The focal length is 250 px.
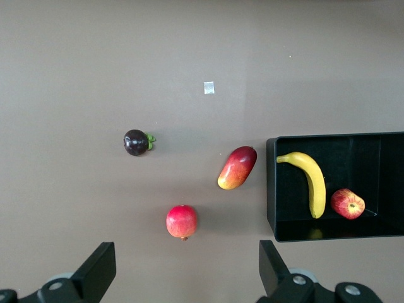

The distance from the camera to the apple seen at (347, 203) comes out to 58.7 cm.
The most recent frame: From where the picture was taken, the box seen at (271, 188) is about 58.9 cm away.
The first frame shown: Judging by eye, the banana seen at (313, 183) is 60.2 cm from the camera.
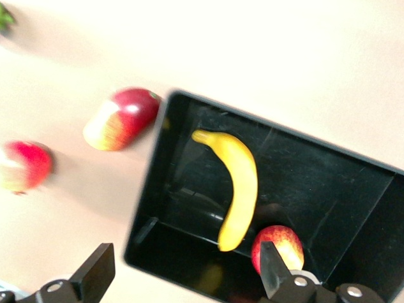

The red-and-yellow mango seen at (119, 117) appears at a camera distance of 31.9 cm.
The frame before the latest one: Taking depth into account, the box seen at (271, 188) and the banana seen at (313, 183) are 11.0 cm apart.
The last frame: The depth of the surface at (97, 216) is 43.6 cm.
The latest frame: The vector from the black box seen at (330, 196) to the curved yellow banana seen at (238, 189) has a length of 13.9 cm.
